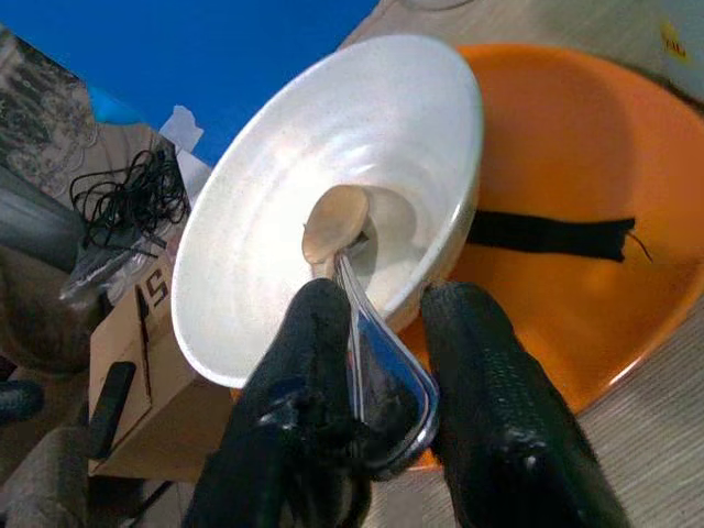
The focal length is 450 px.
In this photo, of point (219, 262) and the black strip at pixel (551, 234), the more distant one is point (219, 262).
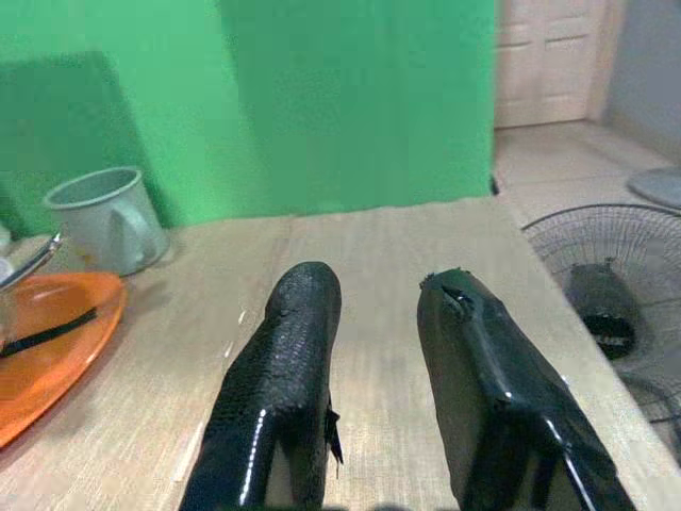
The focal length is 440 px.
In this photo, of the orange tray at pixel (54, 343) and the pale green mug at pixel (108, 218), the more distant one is the pale green mug.
